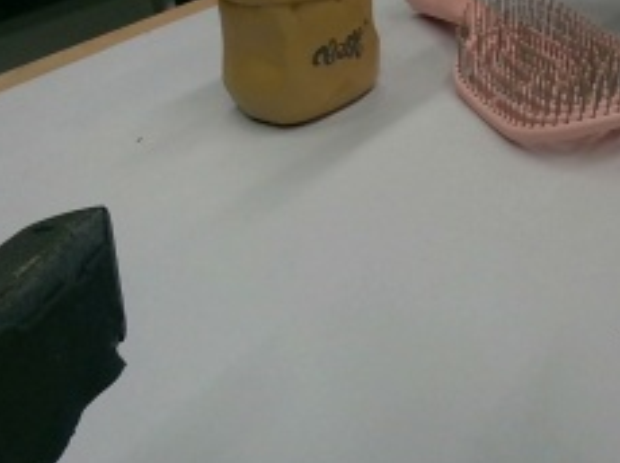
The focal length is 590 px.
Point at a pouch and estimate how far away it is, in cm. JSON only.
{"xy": [297, 41], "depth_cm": 27.0}
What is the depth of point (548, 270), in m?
0.20
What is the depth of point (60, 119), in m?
0.34
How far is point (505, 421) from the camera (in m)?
0.16
